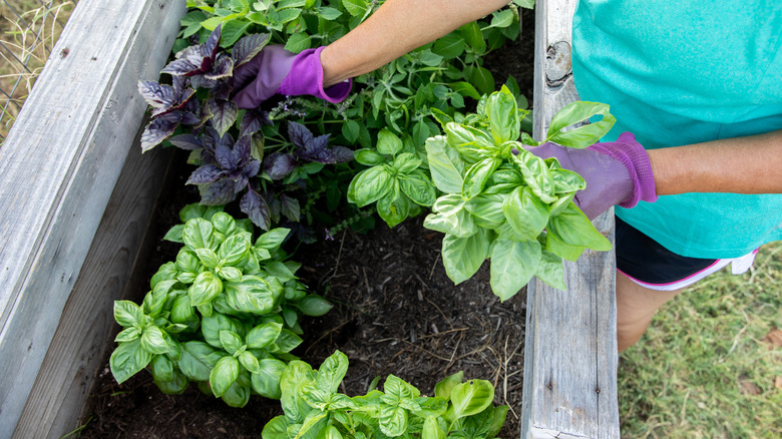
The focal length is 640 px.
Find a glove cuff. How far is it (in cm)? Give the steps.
Location: (633, 166)
Endpoints: (618, 138), (650, 201)
Apparent size = √((650 − 618)² + (201 − 138)²) = 71 px
Real size ≈ 7.7 cm
Distance from the camera = focal length × real size / apparent size = 640 × 7.7 / 71 = 69.4 cm
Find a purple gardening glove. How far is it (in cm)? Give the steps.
Location: (607, 172)
Endpoints: (528, 149), (654, 185)
Apparent size = √((654 − 528)² + (185 − 149)²) = 131 px
Real size ≈ 14.0 cm
Distance from the camera = focal length × real size / apparent size = 640 × 14.0 / 131 = 68.4 cm
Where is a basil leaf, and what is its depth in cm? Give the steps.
Location: (580, 131)
Endpoints: (546, 134), (613, 115)
Apparent size = √((613 − 546)² + (134 − 115)²) = 70 px
Real size ≈ 6.7 cm
Distance from the camera = focal length × real size / apparent size = 640 × 6.7 / 70 = 61.3 cm
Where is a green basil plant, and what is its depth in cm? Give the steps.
Location: (217, 311)
Endpoints: (118, 381), (287, 235)
Apparent size = √((287 − 118)² + (381 − 235)²) = 223 px
Real size ≈ 29.1 cm
Distance from the camera = focal length × real size / apparent size = 640 × 29.1 / 223 = 83.5 cm
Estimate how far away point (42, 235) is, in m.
0.797
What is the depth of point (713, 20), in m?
0.610
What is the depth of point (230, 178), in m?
0.874
